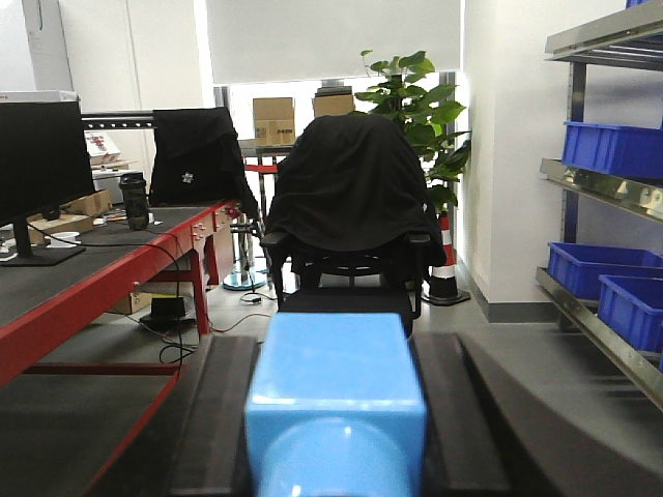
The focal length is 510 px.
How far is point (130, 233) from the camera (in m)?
1.775
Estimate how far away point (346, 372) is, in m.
0.088
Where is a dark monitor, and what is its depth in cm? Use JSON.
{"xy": [45, 159], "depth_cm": 150.4}
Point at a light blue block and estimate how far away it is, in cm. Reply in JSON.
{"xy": [337, 406], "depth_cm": 8.0}
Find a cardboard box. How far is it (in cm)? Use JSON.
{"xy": [272, 113], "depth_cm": 281.6}
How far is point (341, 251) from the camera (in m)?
1.904
